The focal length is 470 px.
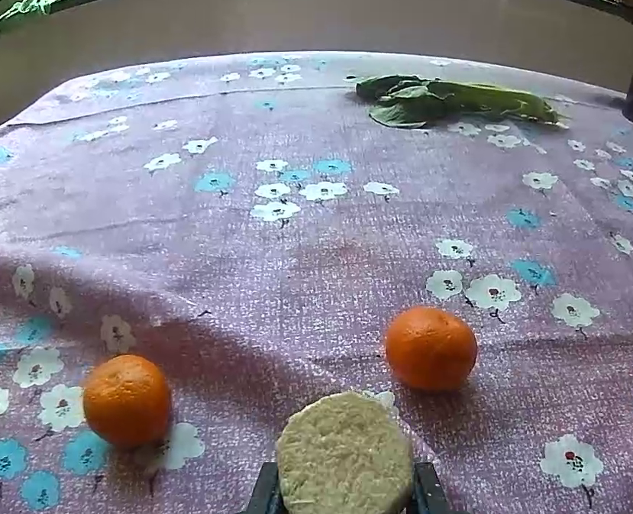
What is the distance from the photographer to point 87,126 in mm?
423

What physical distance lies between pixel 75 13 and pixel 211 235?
3.899 ft

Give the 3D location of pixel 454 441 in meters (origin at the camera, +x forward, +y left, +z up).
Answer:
(0.155, -0.050, -0.065)

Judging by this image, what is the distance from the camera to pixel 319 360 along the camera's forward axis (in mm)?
186

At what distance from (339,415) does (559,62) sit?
4.217 feet

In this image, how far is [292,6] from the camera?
41.49 inches

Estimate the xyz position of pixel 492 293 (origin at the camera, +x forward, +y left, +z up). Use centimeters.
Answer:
(21.6, -8.5, -1.6)

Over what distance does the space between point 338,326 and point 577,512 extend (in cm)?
12.4

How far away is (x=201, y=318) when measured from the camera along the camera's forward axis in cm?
18.2

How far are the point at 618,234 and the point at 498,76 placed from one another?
30.4 cm

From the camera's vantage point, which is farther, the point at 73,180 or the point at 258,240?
the point at 73,180

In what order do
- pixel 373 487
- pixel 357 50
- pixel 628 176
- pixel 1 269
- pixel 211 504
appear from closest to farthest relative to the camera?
pixel 373 487, pixel 211 504, pixel 1 269, pixel 628 176, pixel 357 50

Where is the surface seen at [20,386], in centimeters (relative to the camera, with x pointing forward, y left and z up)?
(18.2, 13.9, -5.3)

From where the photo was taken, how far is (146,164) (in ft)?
1.108

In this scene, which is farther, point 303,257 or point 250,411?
point 303,257

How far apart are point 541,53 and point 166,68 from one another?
0.971 meters

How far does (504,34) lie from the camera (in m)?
1.047

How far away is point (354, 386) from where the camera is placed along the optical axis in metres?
0.175

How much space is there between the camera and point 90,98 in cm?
48.9

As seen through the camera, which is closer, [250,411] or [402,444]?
[402,444]

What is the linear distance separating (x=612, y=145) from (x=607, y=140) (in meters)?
0.014

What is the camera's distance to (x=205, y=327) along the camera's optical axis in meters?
0.180

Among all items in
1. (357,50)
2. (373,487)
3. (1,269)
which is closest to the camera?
(373,487)
